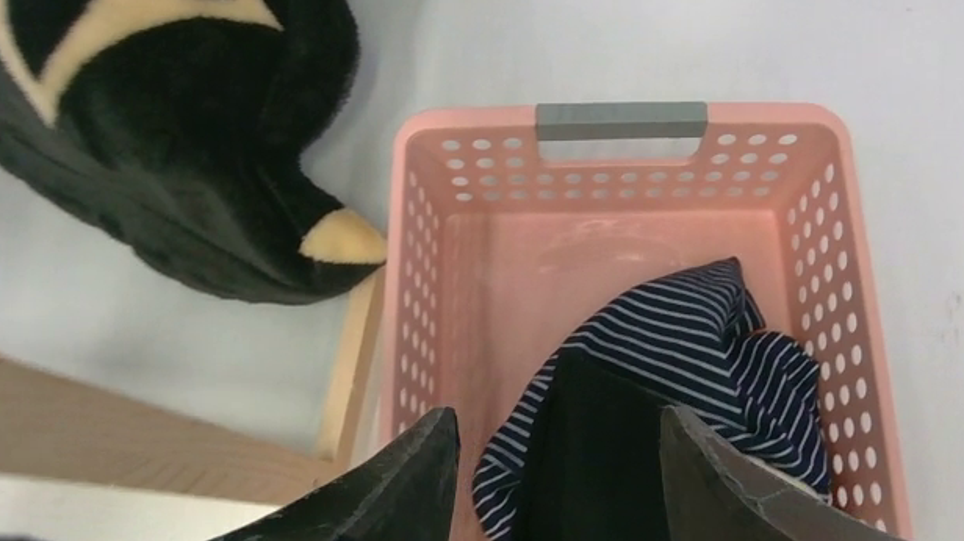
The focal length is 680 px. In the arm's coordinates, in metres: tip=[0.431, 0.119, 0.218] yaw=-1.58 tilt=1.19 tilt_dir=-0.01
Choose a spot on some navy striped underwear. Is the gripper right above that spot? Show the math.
Navy striped underwear: pixel (758, 349)
Going straight down, the gripper lands at: (555, 480)
Offset right in the picture ≈ 0.098 m
Offset up in the picture ≈ 0.068 m
Picture right, in the arm's axes = (cos(yaw), sin(yaw)) = (cos(-1.58), sin(-1.58)) = (-0.009, -1.000)
Picture up, in the arm's axes = (-sin(yaw), cos(yaw)) = (1.000, -0.009)
Move = offset right × picture right + offset up × picture up = 0.098 × (-0.009, -1.000) + 0.068 × (1.000, -0.009) = (0.067, -0.099) m
New position = tip + move = (0.431, 0.119) + (0.067, -0.099) = (0.498, 0.020) m
Distance to move = √(0.067² + (-0.099)²) = 0.120 m
Lined up (within 0.02 m)? 0.120 ≥ 0.02, so no
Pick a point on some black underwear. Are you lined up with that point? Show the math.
Black underwear: pixel (609, 498)
Going straight down, the gripper lands at: (555, 480)
Offset right in the picture ≈ 0.020 m
Offset up in the picture ≈ -0.009 m
Picture right, in the arm's axes = (cos(yaw), sin(yaw)) = (cos(-1.58), sin(-1.58)) = (-0.009, -1.000)
Picture up, in the arm's axes = (-sin(yaw), cos(yaw)) = (1.000, -0.009)
Move = offset right × picture right + offset up × picture up = 0.020 × (-0.009, -1.000) + (-0.009) × (1.000, -0.009) = (-0.009, -0.020) m
New position = tip + move = (0.431, 0.119) + (-0.009, -0.020) = (0.422, 0.099) m
Distance to move = √((-0.009)² + (-0.020)²) = 0.022 m
Lined up (within 0.02 m)? 0.022 ≥ 0.02, so no
